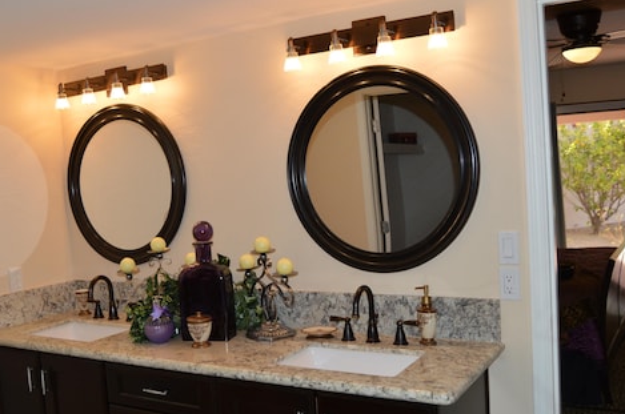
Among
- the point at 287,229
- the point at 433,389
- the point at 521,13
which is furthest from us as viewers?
the point at 287,229

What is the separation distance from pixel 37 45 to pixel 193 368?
1.61 meters

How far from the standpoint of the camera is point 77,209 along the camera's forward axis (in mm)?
3550

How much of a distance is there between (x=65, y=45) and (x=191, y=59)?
0.56 m

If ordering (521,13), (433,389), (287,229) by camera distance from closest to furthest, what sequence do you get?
1. (433,389)
2. (521,13)
3. (287,229)

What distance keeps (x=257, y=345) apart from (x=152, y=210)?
1018mm

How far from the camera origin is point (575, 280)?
4552mm

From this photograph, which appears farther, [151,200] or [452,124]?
[151,200]

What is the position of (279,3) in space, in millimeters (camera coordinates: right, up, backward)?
(-128, 777, -2580)

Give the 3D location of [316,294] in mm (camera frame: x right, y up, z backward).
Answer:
(16, -378, -2896)

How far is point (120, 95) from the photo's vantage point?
3.32 metres

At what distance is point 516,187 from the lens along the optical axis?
8.22 ft

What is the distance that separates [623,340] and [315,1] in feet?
13.8

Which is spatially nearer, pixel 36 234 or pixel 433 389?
pixel 433 389

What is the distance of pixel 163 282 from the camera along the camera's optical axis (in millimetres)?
2944

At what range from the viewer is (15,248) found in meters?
3.36

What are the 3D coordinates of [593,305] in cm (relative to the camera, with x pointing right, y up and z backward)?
(172, -61, -423)

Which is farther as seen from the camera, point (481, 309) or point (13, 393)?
point (13, 393)

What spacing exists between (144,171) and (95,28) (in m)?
0.82

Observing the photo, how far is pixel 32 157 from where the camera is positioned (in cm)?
345

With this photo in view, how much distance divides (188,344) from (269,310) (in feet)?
1.19

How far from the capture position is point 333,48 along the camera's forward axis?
2.69 meters

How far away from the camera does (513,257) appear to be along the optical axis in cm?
252
